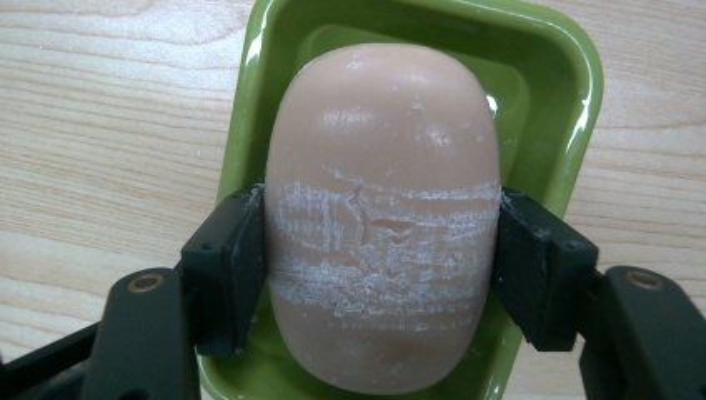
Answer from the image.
Between the green soap dish at (568, 85) and the pale pink soap bar at (383, 167), the object deeper in the scene is the green soap dish.
Point (636, 295) appears at a camera distance of 2.4 inches.
Given point (623, 84) and point (442, 125), the farther one from the lens is point (623, 84).
The segment joining point (442, 125) and the pale pink soap bar at (383, 167) has a length of 0.6 inches.
